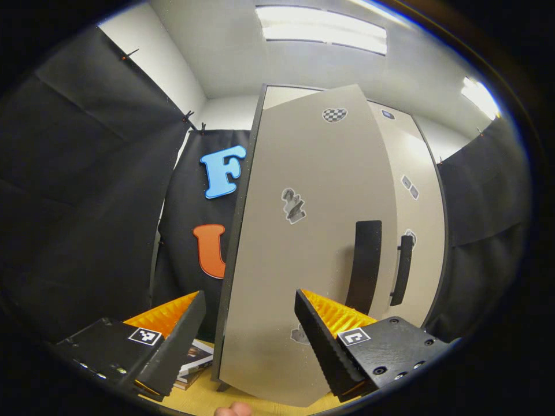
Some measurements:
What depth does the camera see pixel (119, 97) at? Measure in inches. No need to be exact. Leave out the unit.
16
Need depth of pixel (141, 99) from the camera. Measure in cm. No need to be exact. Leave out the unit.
54
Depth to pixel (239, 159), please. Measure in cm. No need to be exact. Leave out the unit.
102
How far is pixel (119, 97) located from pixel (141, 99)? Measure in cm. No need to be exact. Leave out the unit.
14
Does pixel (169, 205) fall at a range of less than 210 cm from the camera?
Yes.
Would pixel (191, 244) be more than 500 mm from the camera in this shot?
Yes.
